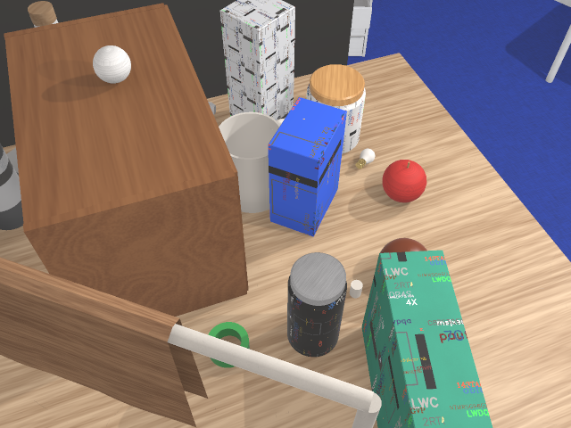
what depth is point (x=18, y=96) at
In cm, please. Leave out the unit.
61.1
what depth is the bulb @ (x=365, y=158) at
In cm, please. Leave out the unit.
84.1
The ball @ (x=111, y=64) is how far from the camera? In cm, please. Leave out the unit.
59.5
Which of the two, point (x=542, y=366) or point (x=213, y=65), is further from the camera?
point (x=213, y=65)
